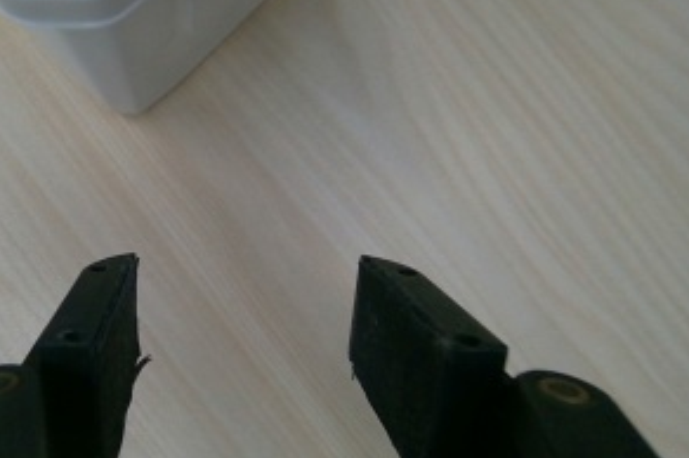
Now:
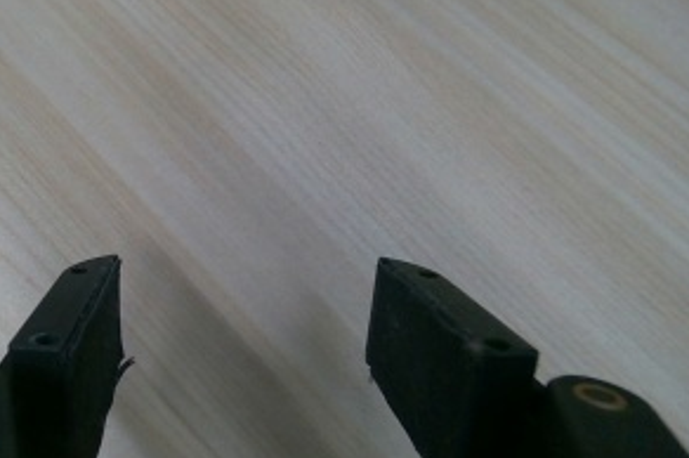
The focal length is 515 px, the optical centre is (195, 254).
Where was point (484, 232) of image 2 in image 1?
[313, 326]
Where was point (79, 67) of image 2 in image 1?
[88, 201]
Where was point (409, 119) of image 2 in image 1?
[282, 255]
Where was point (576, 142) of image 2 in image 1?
hidden
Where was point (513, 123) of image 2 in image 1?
[342, 264]
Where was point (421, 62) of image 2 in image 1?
[296, 220]
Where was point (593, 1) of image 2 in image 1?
[406, 191]
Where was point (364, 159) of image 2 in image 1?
[252, 277]
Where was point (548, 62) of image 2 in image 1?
[371, 227]
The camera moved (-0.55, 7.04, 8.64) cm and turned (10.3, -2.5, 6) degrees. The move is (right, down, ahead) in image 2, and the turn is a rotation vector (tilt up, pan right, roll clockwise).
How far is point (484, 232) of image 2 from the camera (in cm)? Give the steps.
Same point in image 1: (313, 326)
Lens distortion: small
Corrected for the turn = (313, 326) rotated by (-10.3, 2.5, -6) degrees = (355, 410)
Shift in y = 410 - 232 = 178 px
Pixels from centre = 410 - 254 = 156 px
Depth = (focal length × move down - pixels from centre × move ahead) / shift = (515 × 7.04 - 156 × 8.64) / 178 = (3625.6 - 1347.84) / 178 = 2277.76 / 178 = 12.8 cm
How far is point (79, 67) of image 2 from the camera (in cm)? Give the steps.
Same point in image 1: (88, 201)
Lens distortion: small
Corrected for the turn = (88, 201) rotated by (-10.3, 2.5, -6) degrees = (111, 304)
Shift in y = 304 - 67 = 237 px
Pixels from centre = 304 - 254 = 50 px
Depth = (focal length × move down - pixels from centre × move ahead) / shift = (515 × 7.04 - 50 × 8.64) / 237 = (3625.6 - 432) / 237 = 3193.6 / 237 = 13.5 cm
